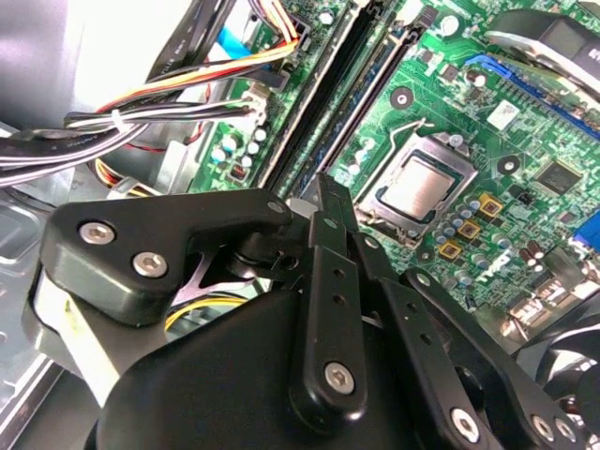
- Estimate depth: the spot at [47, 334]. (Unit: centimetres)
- ~8.1 centimetres.
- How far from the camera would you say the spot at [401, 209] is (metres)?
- ~0.224 metres.
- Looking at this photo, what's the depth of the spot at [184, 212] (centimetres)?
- ~9.5 centimetres.
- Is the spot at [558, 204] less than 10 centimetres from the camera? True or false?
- False.
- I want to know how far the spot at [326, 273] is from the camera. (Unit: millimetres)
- ~92 millimetres.
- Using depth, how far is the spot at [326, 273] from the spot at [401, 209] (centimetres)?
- ~14.4 centimetres.
